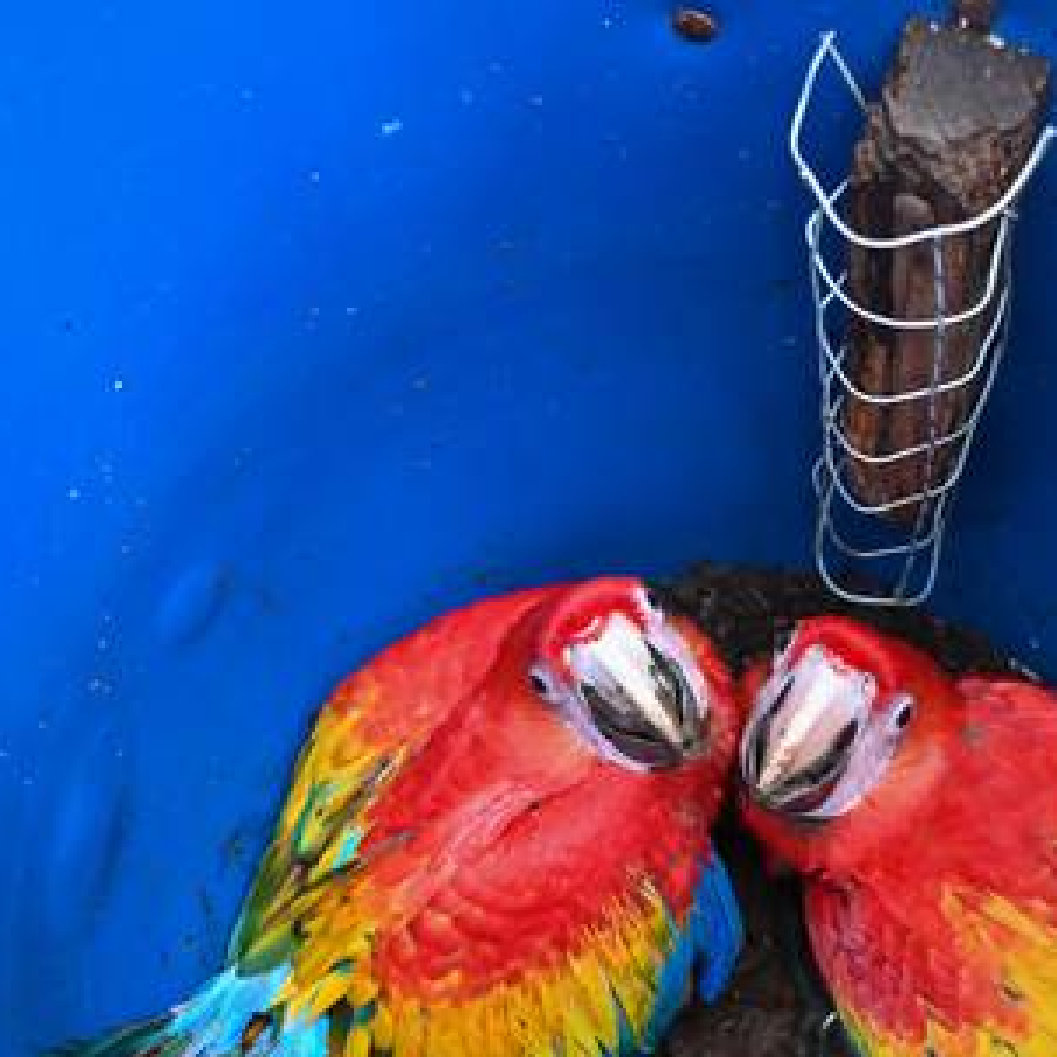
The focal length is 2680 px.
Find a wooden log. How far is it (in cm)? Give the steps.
Pixel: (904, 190)
Endpoints: (890, 512), (967, 1)
Span in the image = sqrt((967 - 890)^2 + (512 - 1)^2) = 517 px
Actual span: about 22.7 cm
Depth = focal length * actual span / span in the image = 2680 * 22.7 / 517 = 117.7 cm
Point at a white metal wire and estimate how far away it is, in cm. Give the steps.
Pixel: (841, 516)
Endpoints: (834, 40), (890, 600)
Span in the image = sqrt((890 - 834)^2 + (600 - 40)^2) = 563 px
Actual span: about 30.3 cm
Depth = focal length * actual span / span in the image = 2680 * 30.3 / 563 = 144.2 cm
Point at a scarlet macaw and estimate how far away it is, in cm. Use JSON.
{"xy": [432, 929], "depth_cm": 128.3}
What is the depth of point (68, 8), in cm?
116.6
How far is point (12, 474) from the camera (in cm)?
120.5
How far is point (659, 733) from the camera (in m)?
1.289
